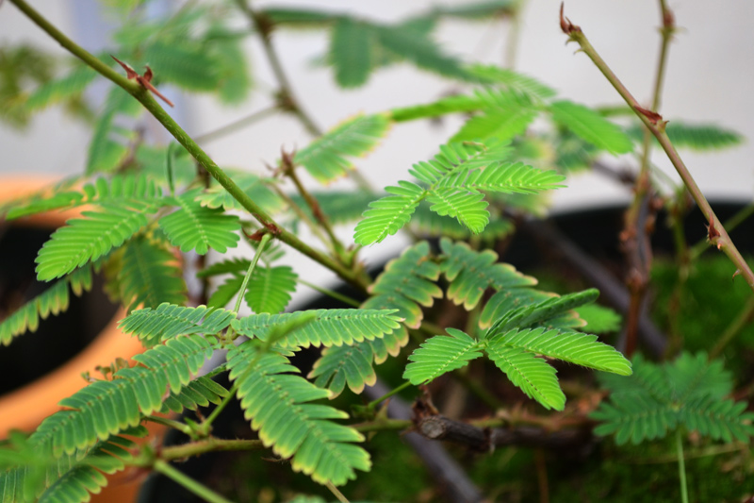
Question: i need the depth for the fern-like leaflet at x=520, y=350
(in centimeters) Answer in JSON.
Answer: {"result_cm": 22}

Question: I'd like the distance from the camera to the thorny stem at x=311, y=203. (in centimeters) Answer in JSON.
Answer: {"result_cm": 27}

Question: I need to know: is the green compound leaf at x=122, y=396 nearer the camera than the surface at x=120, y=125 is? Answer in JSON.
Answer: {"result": true}

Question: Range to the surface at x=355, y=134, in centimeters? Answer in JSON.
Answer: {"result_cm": 29}

